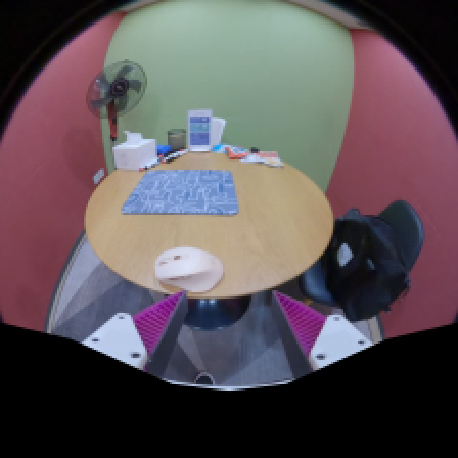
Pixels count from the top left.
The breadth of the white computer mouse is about 68 mm.
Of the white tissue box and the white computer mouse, the white tissue box is taller.
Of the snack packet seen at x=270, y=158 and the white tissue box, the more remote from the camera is the snack packet.
